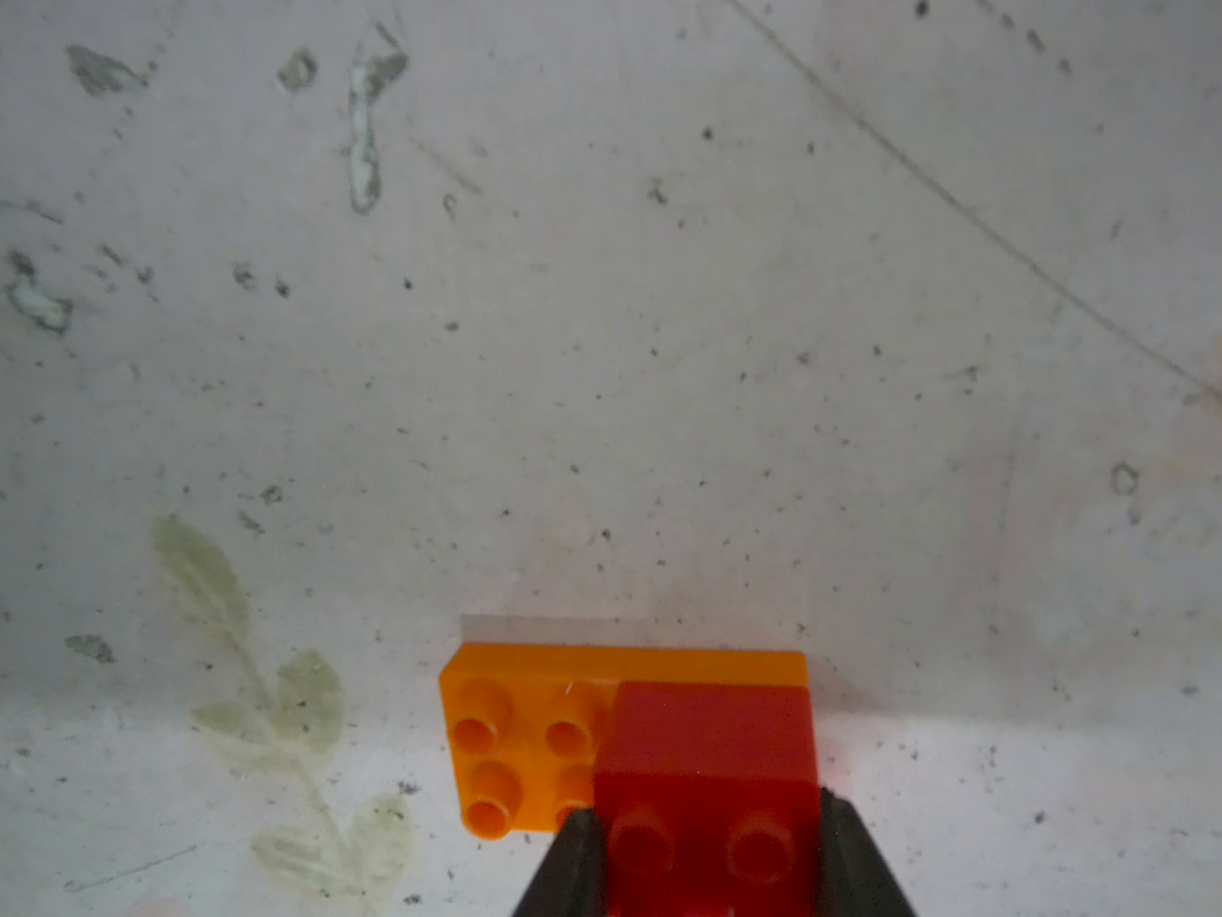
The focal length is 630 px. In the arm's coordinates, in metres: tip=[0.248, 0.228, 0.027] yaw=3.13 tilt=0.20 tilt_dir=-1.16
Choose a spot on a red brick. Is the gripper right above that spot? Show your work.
Red brick: pixel (703, 760)
Where the gripper would land: (703, 840)
Offset right in the picture ≈ 0.000 m
Offset up in the picture ≈ 0.015 m
Picture right, in the arm's axes = (cos(yaw), sin(yaw)) = (cos(3.13), sin(3.13)) = (-1.000, 0.012)
Picture up, in the arm's axes = (-sin(yaw), cos(yaw)) = (-0.012, -1.000)
Move = offset right × picture right + offset up × picture up = 0.000 × (-1.000, 0.012) + 0.015 × (-0.012, -1.000) = (0.000, -0.015) m
New position = tip + move = (0.248, 0.228) + (0.000, -0.015) = (0.248, 0.213) m
Distance to move = √(0.000² + (-0.015)²) = 0.015 m
Lined up (within 0.02 m)? 0.015 < 0.02, so yes
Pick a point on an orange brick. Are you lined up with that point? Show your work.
Orange brick: pixel (509, 741)
Where the gripper would land: (703, 840)
Offset right in the picture ≈ -0.035 m
Offset up in the picture ≈ 0.004 m
Picture right, in the arm's axes = (cos(yaw), sin(yaw)) = (cos(3.13), sin(3.13)) = (-1.000, 0.012)
Picture up, in the arm's axes = (-sin(yaw), cos(yaw)) = (-0.012, -1.000)
Move = offset right × picture right + offset up × picture up = -0.035 × (-1.000, 0.012) + 0.004 × (-0.012, -1.000) = (0.035, -0.004) m
New position = tip + move = (0.248, 0.228) + (0.035, -0.004) = (0.283, 0.224) m
Distance to move = √(0.035² + (-0.004)²) = 0.035 m
Lined up (within 0.02 m)? 0.035 ≥ 0.02, so no
